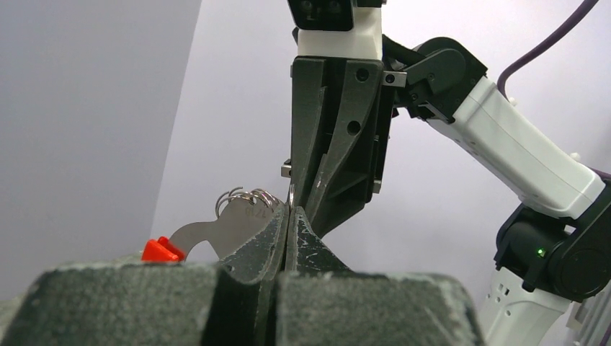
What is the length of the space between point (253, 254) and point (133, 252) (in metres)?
0.880

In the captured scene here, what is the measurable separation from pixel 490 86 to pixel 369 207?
0.438 m

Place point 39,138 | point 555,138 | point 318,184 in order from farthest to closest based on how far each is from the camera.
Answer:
point 555,138 > point 39,138 > point 318,184

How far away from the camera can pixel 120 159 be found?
2.287 feet

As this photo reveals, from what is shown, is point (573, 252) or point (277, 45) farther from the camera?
point (277, 45)

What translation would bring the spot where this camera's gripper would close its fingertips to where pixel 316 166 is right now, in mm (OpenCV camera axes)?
(13, -22, 41)

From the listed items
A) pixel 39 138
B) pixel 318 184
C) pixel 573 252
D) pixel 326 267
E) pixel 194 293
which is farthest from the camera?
pixel 39 138

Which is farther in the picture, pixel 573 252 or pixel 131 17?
pixel 131 17

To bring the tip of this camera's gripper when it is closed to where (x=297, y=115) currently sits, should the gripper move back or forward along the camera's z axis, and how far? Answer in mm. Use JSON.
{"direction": "forward", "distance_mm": 51}

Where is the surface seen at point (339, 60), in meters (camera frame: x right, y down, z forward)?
(0.022, -0.073, 0.198)

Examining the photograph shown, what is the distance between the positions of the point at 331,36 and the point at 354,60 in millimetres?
24

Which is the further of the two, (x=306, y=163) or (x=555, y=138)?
(x=555, y=138)

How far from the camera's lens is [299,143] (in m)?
0.194

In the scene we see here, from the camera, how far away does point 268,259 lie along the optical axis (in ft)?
0.273

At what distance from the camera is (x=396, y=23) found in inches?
25.94

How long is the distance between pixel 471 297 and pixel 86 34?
0.899 meters

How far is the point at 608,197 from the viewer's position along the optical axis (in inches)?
11.99

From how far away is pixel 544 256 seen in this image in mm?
322

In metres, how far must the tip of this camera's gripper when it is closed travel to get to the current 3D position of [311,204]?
0.028

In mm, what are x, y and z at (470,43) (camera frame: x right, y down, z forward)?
(335, -266, 624)

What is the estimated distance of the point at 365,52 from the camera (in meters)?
0.195

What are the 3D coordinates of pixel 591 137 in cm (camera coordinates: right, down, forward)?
(54.5, -7.2, 58.6)

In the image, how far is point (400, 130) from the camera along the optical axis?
659 mm

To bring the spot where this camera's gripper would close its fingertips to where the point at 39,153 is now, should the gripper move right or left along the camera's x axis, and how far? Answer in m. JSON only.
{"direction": "left", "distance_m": 0.453}

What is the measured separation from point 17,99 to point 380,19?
22.55 inches

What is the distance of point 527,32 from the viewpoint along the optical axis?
59.7 centimetres

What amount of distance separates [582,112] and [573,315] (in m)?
0.396
